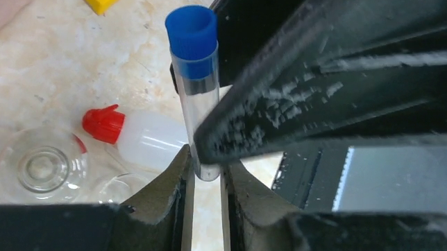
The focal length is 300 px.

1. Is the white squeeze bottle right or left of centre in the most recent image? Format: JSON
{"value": "left"}
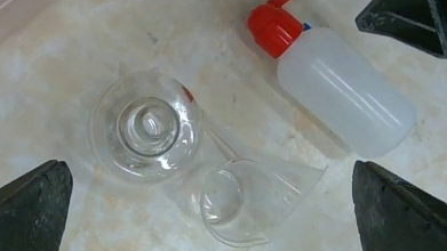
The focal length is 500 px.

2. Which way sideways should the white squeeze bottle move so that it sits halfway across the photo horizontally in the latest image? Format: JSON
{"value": "left"}
